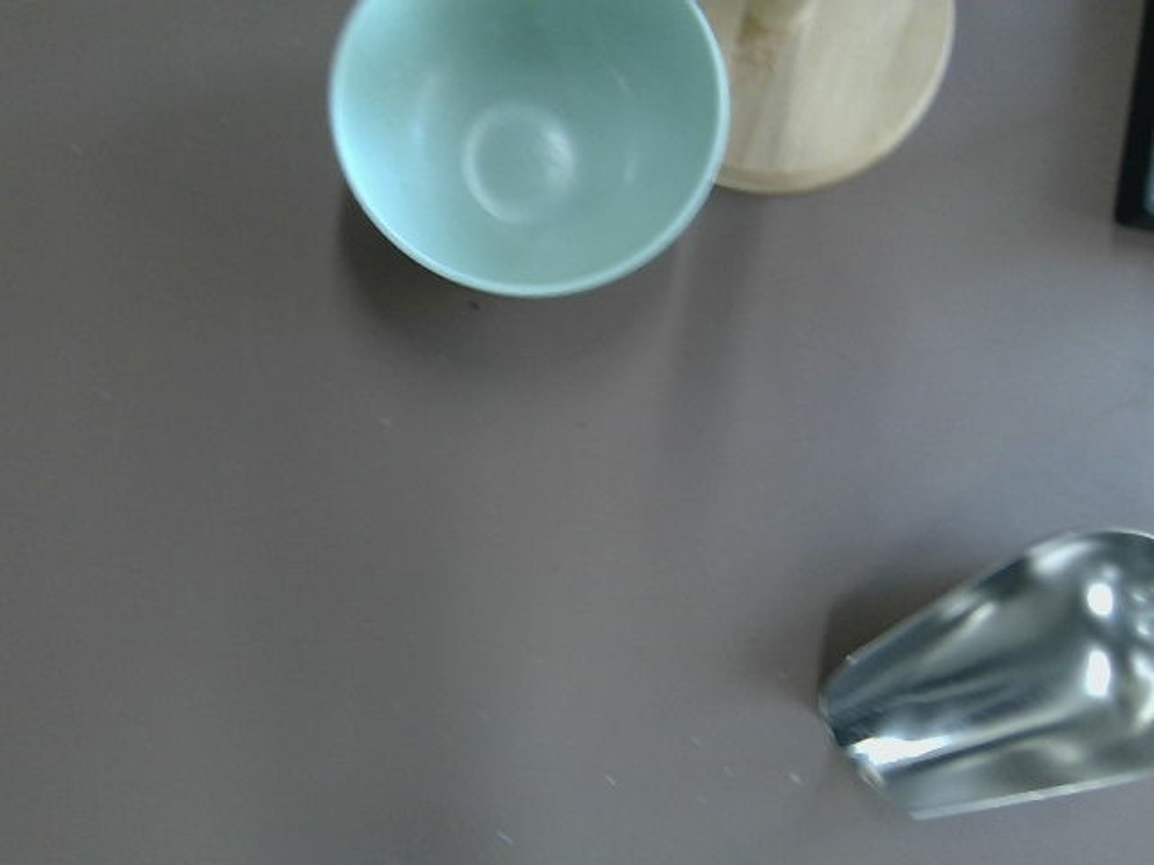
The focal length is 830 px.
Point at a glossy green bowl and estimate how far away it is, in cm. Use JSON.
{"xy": [527, 137], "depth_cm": 33.9}
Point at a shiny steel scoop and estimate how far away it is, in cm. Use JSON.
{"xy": [1012, 678], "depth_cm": 31.7}
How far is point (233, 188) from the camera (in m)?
0.335
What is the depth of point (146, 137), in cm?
33.4
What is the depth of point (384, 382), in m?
0.336
